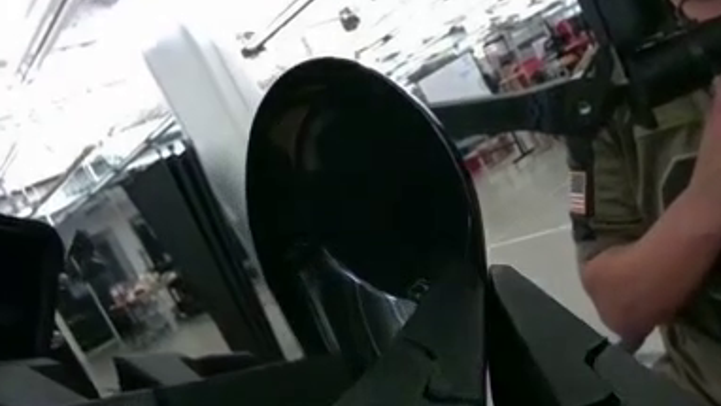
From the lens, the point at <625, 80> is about 45.2 cm away.
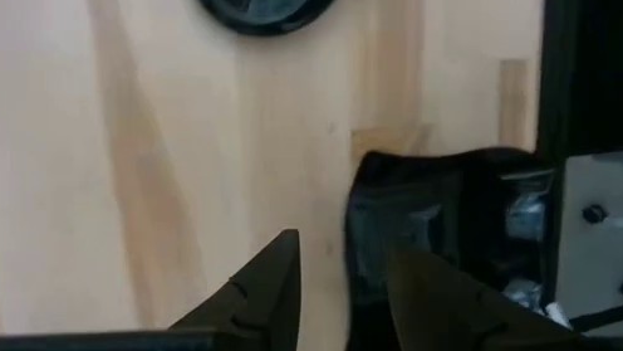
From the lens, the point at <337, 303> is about 17.8 cm away.
